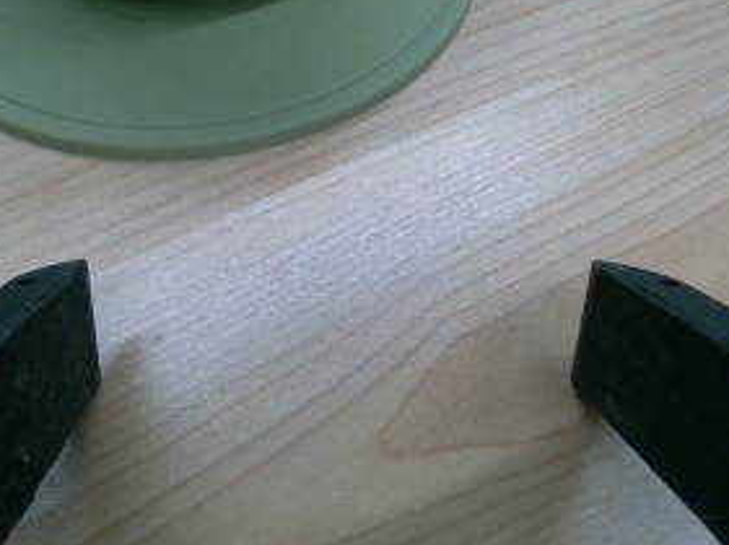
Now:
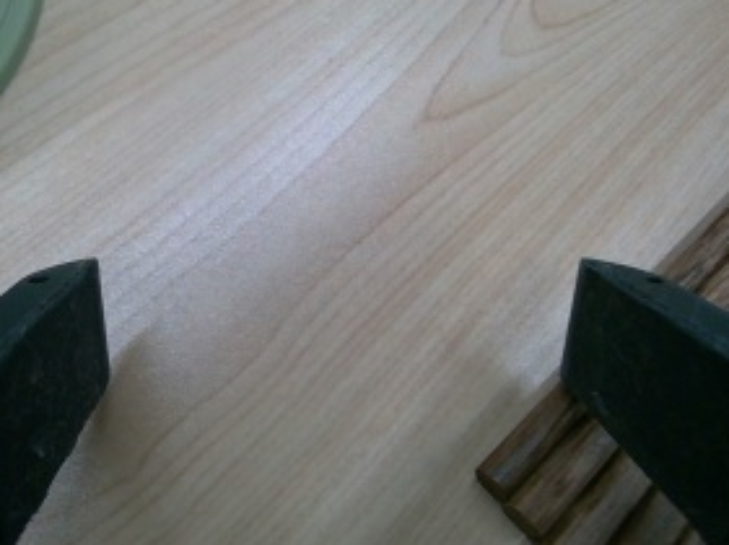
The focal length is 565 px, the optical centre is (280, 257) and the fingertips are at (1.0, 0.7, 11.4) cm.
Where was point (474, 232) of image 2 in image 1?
out of view
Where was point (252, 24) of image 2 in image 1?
[686, 38]
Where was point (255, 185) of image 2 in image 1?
[696, 188]
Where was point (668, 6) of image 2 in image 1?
out of view
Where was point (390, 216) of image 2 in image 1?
out of view
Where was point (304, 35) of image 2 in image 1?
out of view
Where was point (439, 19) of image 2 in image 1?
out of view
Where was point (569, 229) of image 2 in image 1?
out of view
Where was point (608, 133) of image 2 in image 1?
out of view
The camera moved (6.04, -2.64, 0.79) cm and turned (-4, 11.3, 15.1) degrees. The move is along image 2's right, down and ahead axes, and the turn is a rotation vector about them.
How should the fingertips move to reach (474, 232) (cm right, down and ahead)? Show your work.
Same point in image 1: out of view, so can't triangulate
Estimated depth ≈ 12.0 cm
Right of the camera = (x - centre x) · depth / focal length = (474 - 280) · 12.0 / 565 = 4.1 cm
Down from the camera = (y - centre y) · depth / focal length = (232 - 257) · 12.0 / 565 = -0.5 cm
Offset = (right, down, depth) - fingertips = (4.1, -0.5, 12.0) - (1.0, 0.7, 11.4) = (3.1, -1.2, 0.6) cm
Would the fingertips close on that exact spot? maybe
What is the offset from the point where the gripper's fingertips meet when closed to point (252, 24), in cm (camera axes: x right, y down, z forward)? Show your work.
Same point in image 1: (686, 38)
Lens distortion: small
Without the rotation = (686, 38) rotated by (4, -11.3, -15.1) degrees = (480, -62)
Disparity in x = 480 - 252 = 228 px
Pixels from centre = 480 - 280 = 200 px
Depth = (focal length · move right - pixels from centre · move ahead) / disparity = (565 · 6.04 - 200 · 0.79) / 228 = (3412.6 - 158) / 228 = 3254.6 / 228 = 14.3 cm
Right of the camera = (x - centre x) · depth / focal length = (252 - 280) · 14.3 / 565 = -0.7 cm
Down from the camera = (y - centre y) · depth / focal length = (24 - 257) · 14.3 / 565 = -5.9 cm
Offset = (right, down, depth) - fingertips = (-0.7, -5.9, 14.3) - (1.0, 0.7, 11.4) = (-1.7, -6.6, 2.9) cm
Would the fingertips close on that exact spot? no
